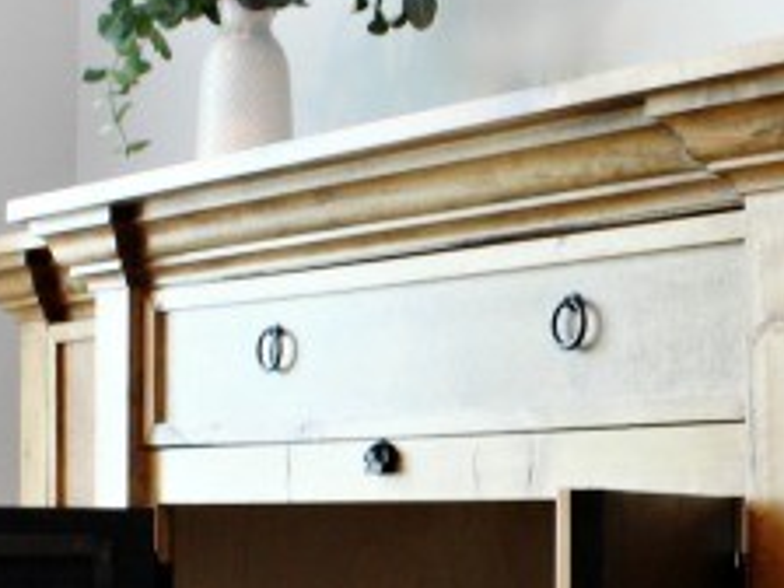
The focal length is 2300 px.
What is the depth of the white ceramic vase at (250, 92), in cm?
261.5
